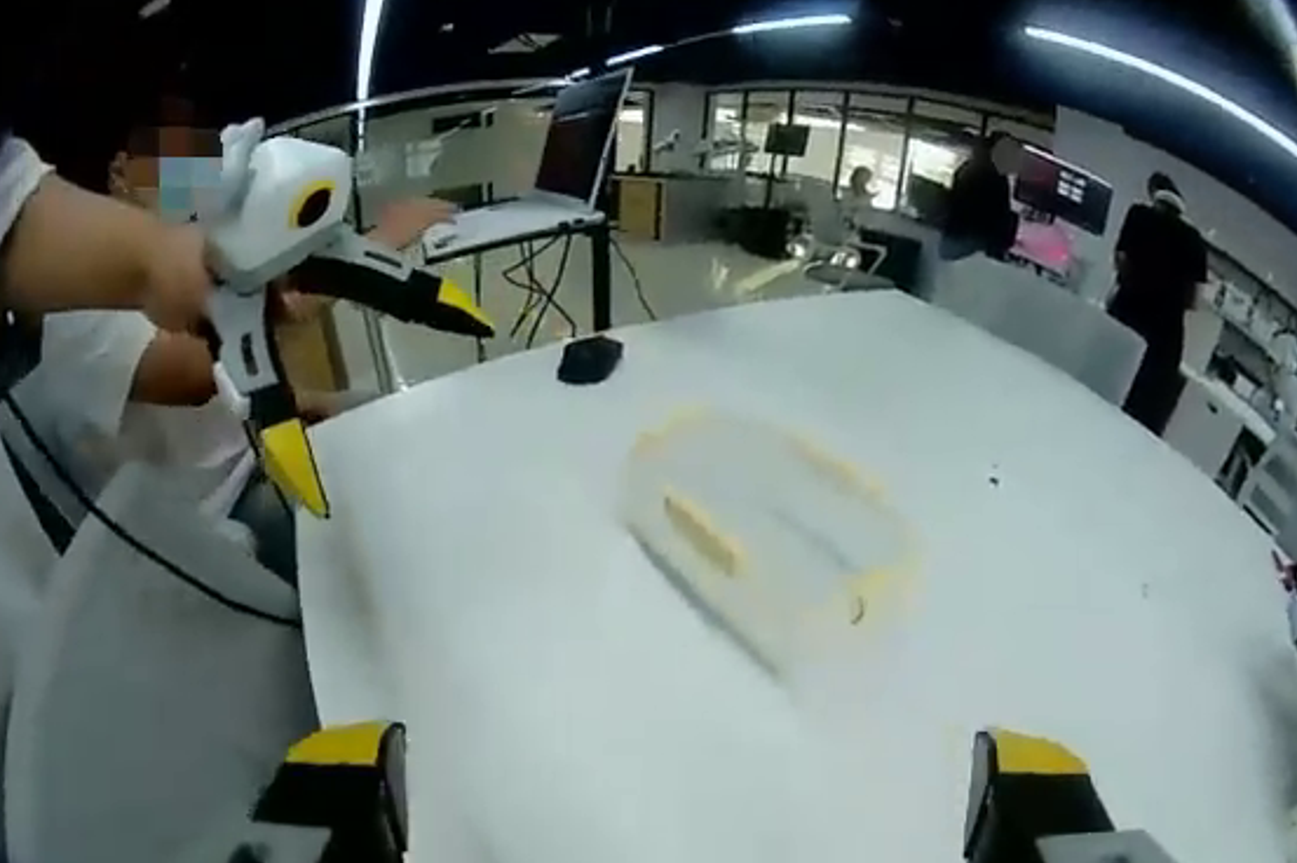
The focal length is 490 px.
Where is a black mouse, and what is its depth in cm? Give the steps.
Pixel: (592, 357)
Edge pixels: (561, 359), (620, 359)
Apparent size = 620 - 561 = 59 px
Actual size ≈ 6.7 cm
Distance = focal length * actual size / apparent size = 490 * 6.7 / 59 = 55.6 cm
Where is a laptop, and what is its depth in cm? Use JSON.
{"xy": [587, 111], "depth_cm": 61.8}
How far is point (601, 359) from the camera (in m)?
0.53
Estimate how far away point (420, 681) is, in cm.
24.8
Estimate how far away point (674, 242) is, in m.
4.37
